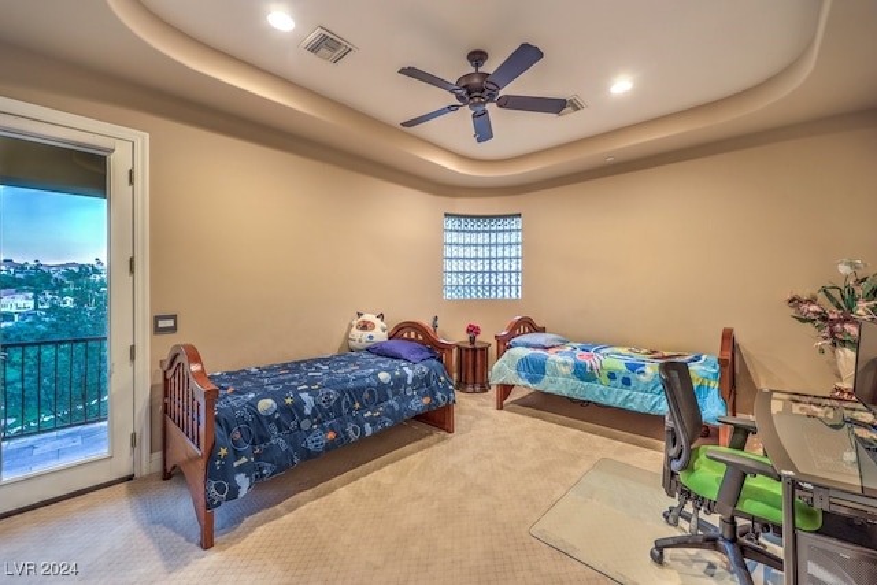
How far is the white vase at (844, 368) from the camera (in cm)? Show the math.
Edge pixels: (846, 347), (843, 387)
Real size ≈ 28.4 cm
Size in pixels = √((846 − 843)² + (387 − 347)²) = 40 px
Focal length ≈ 380 px
Depth = focal length × real size ÷ size in pixels = 380 × 28.4 ÷ 40 = 269.8 cm
